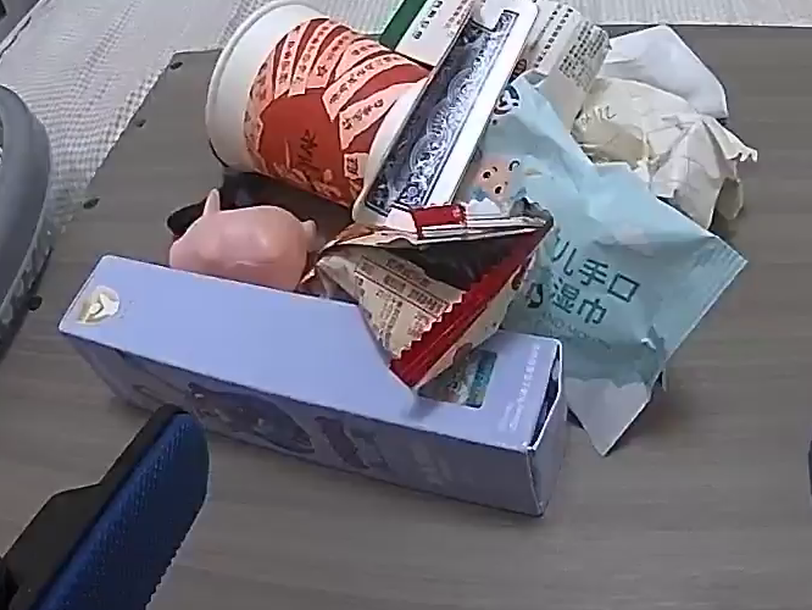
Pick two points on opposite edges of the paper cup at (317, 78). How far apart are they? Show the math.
True size ≈ 6.1 cm
Endpoints: (268, 175), (345, 24)
Apparent size = √((345 - 268)² + (175 - 24)²) = 169 px
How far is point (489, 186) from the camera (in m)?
0.221
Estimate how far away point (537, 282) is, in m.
0.192
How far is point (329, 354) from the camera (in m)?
0.185
